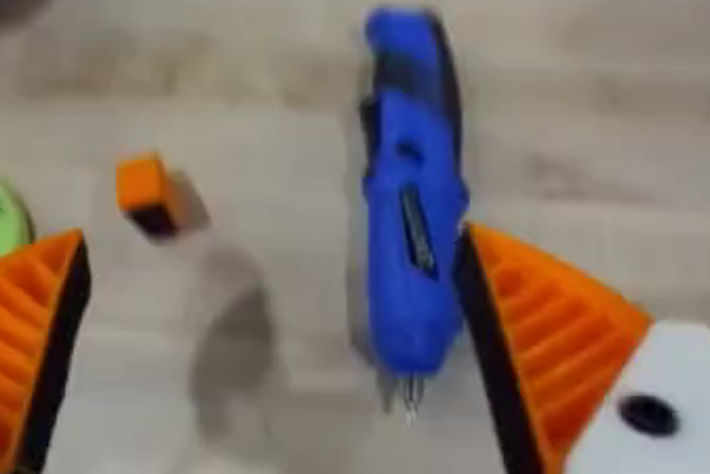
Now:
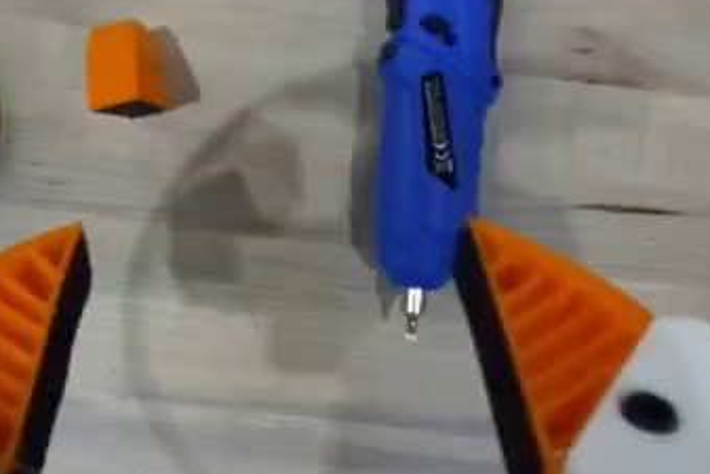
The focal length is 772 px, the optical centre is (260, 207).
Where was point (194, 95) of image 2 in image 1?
[206, 220]
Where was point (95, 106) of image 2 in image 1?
[124, 210]
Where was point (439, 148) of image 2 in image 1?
[420, 248]
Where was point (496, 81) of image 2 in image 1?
[464, 196]
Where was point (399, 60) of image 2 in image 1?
[379, 178]
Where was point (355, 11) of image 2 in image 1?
[340, 150]
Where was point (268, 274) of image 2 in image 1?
[276, 382]
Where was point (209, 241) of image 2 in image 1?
[221, 352]
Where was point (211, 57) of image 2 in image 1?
[220, 192]
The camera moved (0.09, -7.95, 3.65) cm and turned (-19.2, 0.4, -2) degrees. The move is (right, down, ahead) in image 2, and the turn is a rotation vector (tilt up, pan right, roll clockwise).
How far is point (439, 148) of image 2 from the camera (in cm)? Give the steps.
Same point in image 1: (420, 248)
Lens distortion: small
With the camera's turn undone = (420, 248) rotated by (19.2, -0.4, 2) degrees = (423, -11)
Parallax in y = -11 - 148 = -159 px
Pixels from centre = -11 - 207 = -218 px
Depth = (focal length · move down - pixels from centre · move ahead) / parallax = (772 · (-7.95) - (-218) · 3.65) / (-159) = (-6137.4 - (-795.7)) / (-159) = -5341.7 / (-159) = 33.6 cm
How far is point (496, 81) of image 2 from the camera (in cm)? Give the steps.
Same point in image 1: (464, 196)
Lens distortion: small
With the camera's turn undone = (464, 196) rotated by (19.2, -0.4, 2) degrees = (476, -66)
Parallax in y = -66 - 81 = -147 px
Pixels from centre = -66 - 207 = -273 px
Depth = (focal length · move down - pixels from centre · move ahead) / parallax = (772 · (-7.95) - (-273) · 3.65) / (-147) = (-6137.4 - (-996.45)) / (-147) = -5140.95 / (-147) = 35.0 cm
